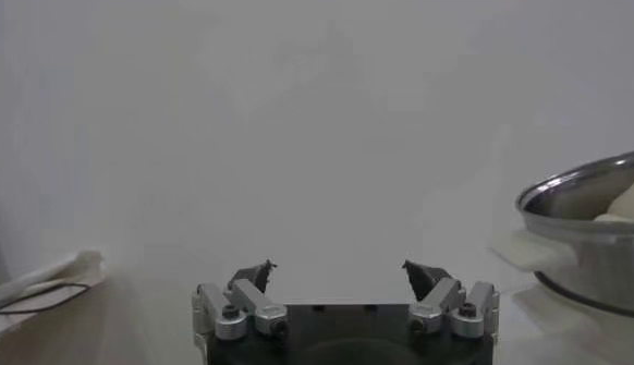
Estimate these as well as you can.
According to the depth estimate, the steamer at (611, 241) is 26.0 centimeters from the camera.
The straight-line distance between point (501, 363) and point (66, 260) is 68.7 centimeters.
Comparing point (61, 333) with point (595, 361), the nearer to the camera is point (595, 361).
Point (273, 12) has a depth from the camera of 58.8 centimeters.
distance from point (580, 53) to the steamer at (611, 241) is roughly 45.8 centimeters
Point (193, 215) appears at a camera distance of 63.4 centimeters.
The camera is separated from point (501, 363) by 46.5 centimeters.
